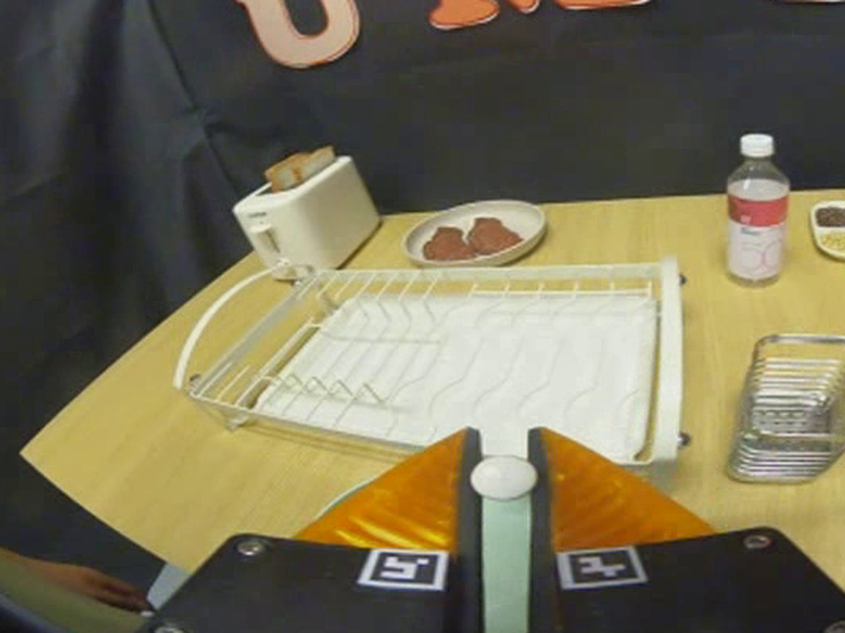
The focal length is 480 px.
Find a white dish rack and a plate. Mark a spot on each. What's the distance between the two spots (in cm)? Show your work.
White dish rack: at (393, 358), depth: about 47.7 cm
Plate: at (519, 216), depth: about 67.7 cm
Gap in the image plane: about 21.7 cm
Depth gap = 67.7 - 47.7 = 20.0 cm
Total distance = sqrt(gap in the image plane^2 + depth gap^2) = sqrt(21.7^2 + 20.0^2) = 29.5 cm
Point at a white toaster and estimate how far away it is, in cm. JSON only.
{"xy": [309, 223], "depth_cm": 63.4}
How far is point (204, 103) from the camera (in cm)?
87.1
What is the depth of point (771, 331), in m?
0.374
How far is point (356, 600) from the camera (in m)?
0.061
